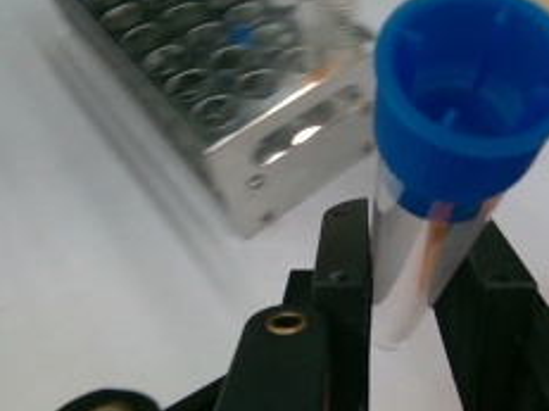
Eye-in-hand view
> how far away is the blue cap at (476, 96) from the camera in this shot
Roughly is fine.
5 centimetres.
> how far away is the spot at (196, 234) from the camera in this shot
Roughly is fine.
29 centimetres.
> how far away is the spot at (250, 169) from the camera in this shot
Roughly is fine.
24 centimetres.
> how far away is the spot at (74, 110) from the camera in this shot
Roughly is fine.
36 centimetres.
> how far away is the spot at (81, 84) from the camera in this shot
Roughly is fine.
37 centimetres.
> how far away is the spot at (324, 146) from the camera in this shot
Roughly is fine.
27 centimetres.
